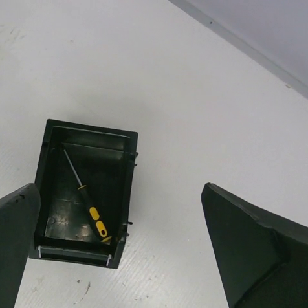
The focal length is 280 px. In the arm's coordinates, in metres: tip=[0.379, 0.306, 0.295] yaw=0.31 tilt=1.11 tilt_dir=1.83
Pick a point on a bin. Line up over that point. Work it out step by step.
Bin: at (43, 165)
Going straight down, the gripper lands at: (105, 208)
Error right in the picture ≈ -0.081 m
Error up in the picture ≈ 0.050 m
Picture right, in the arm's axes = (cos(yaw), sin(yaw)) = (cos(0.31), sin(0.31)) = (0.952, 0.305)
Picture up, in the arm's axes = (-sin(yaw), cos(yaw)) = (-0.305, 0.952)
Move = error right × picture right + error up × picture up = -0.081 × (0.952, 0.305) + 0.050 × (-0.305, 0.952) = (-0.092, 0.023) m
New position = tip + move = (0.379, 0.306) + (-0.092, 0.023) = (0.287, 0.329) m
Length of the move = √((-0.092)² + 0.023²) = 0.095 m
Lined up before the move (within 0.02 m)? 0.095 ≥ 0.02, so no
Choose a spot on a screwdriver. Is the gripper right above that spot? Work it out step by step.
Screwdriver: at (90, 211)
Going straight down, the gripper lands at: (105, 208)
Error right in the picture ≈ -0.023 m
Error up in the picture ≈ -0.005 m
Picture right, in the arm's axes = (cos(yaw), sin(yaw)) = (cos(0.31), sin(0.31)) = (0.952, 0.305)
Picture up, in the arm's axes = (-sin(yaw), cos(yaw)) = (-0.305, 0.952)
Move = error right × picture right + error up × picture up = -0.023 × (0.952, 0.305) + (-0.005) × (-0.305, 0.952) = (-0.020, -0.012) m
New position = tip + move = (0.379, 0.306) + (-0.020, -0.012) = (0.359, 0.294) m
Length of the move = √((-0.020)² + (-0.012)²) = 0.023 m
Lined up (within 0.02 m)? 0.023 ≥ 0.02, so no
